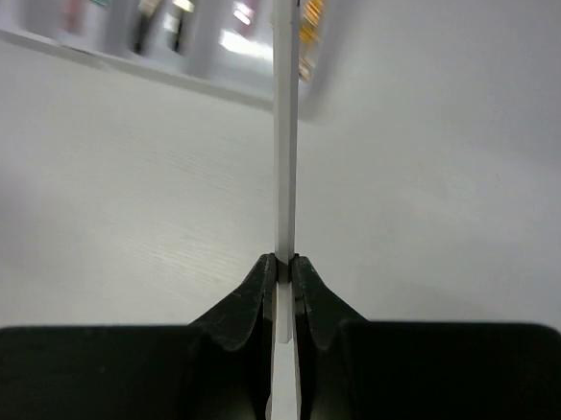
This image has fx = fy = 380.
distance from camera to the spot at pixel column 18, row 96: 38.5 centimeters.
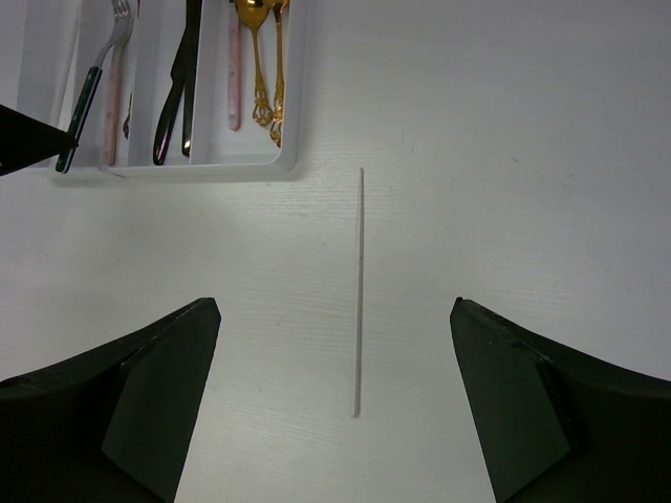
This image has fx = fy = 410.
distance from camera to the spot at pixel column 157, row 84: 47.0 centimeters.
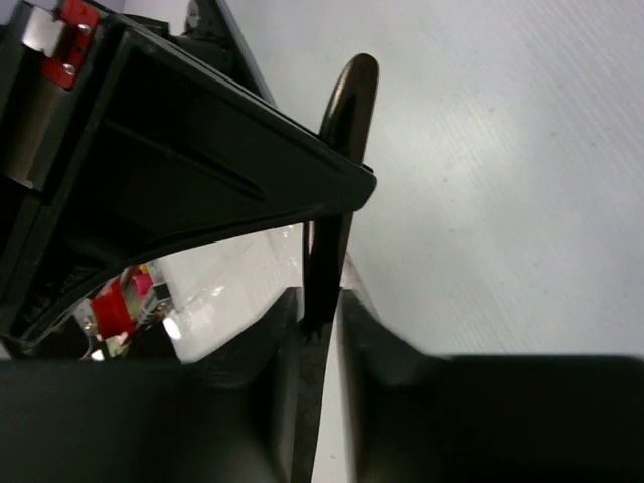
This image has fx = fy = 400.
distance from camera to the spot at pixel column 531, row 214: 23.7 centimeters.
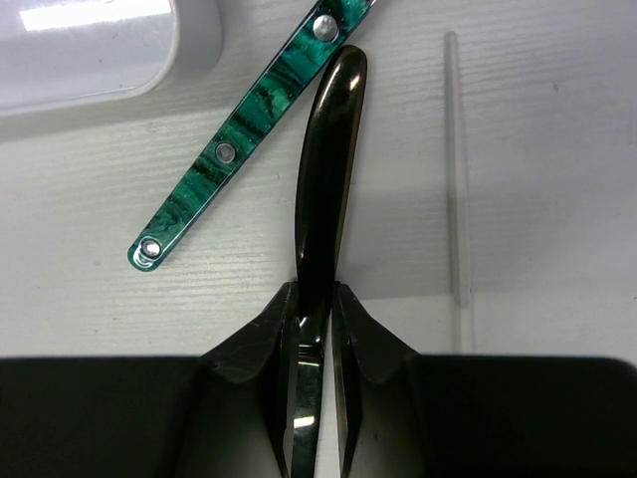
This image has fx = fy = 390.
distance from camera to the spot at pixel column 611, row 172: 12.6 centimeters.
